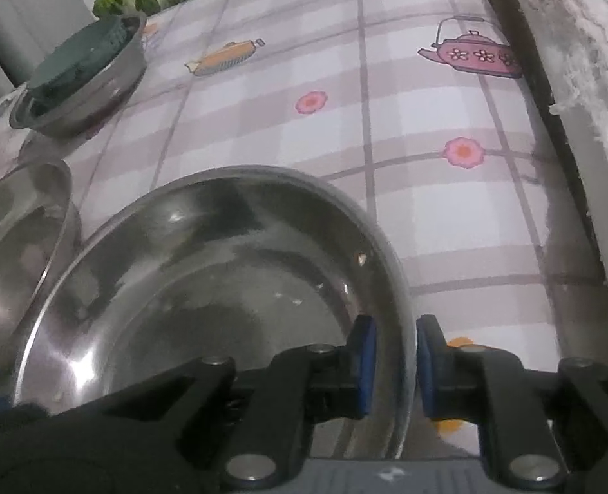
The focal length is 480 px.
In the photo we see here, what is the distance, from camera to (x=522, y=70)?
28.8 centimetres

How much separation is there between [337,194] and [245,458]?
12.8 cm

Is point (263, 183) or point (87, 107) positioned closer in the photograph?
point (263, 183)

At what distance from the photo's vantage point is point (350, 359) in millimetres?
101

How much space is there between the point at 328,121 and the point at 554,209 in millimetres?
140

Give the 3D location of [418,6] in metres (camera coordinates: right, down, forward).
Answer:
(0.084, -0.187, 0.332)

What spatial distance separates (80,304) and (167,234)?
5.7cm

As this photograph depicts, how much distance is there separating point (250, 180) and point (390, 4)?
23.3 centimetres

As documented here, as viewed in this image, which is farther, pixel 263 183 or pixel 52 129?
pixel 52 129

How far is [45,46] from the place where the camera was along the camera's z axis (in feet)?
5.36

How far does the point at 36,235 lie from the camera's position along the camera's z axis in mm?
335

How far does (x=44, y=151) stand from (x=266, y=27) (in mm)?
253

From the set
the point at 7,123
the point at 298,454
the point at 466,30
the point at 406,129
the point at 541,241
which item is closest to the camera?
the point at 298,454

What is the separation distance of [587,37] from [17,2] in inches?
79.53

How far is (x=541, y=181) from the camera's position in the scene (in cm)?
22.0

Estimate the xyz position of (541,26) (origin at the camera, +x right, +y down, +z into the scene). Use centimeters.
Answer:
(13.8, -13.2, 24.1)

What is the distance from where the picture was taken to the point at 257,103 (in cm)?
32.2

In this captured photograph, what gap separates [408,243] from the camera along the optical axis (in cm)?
21.1

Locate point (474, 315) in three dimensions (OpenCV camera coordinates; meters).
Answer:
(0.067, 0.028, 0.183)

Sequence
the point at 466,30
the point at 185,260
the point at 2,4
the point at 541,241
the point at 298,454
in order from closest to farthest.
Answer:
the point at 298,454
the point at 541,241
the point at 185,260
the point at 466,30
the point at 2,4

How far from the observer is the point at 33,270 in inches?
12.36

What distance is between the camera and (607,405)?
0.208 feet

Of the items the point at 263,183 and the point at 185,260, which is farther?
the point at 185,260
